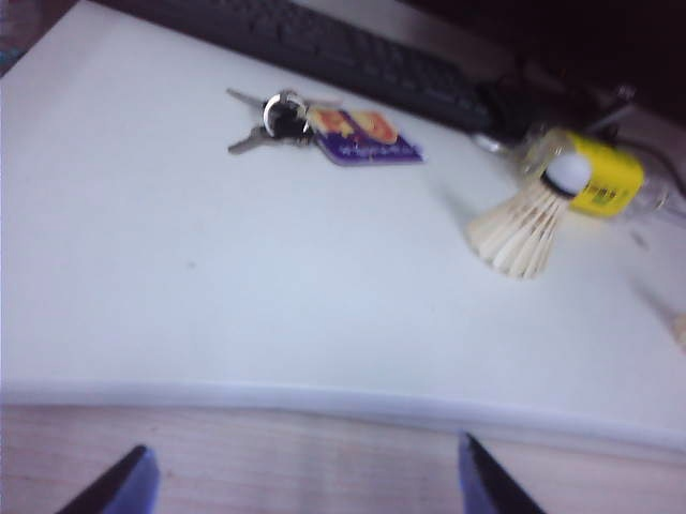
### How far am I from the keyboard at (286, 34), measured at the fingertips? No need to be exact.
16 inches

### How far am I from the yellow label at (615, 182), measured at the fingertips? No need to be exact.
18 inches

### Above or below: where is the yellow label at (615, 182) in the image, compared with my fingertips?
above

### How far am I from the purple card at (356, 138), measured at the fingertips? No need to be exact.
13 inches

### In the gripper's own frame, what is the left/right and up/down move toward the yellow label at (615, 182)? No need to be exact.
right 10 inches, down 3 inches

